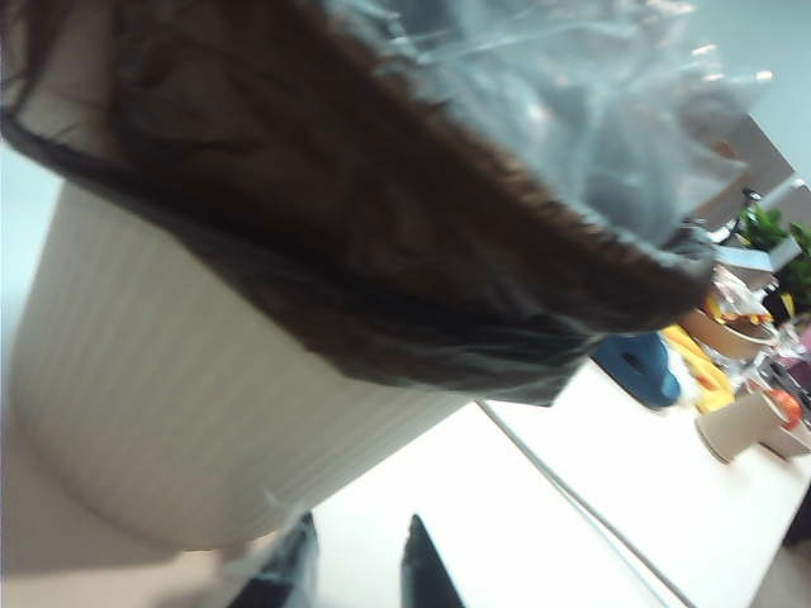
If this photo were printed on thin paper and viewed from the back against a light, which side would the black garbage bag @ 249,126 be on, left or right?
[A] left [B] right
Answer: [B] right
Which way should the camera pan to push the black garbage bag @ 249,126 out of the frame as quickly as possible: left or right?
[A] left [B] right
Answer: [B] right
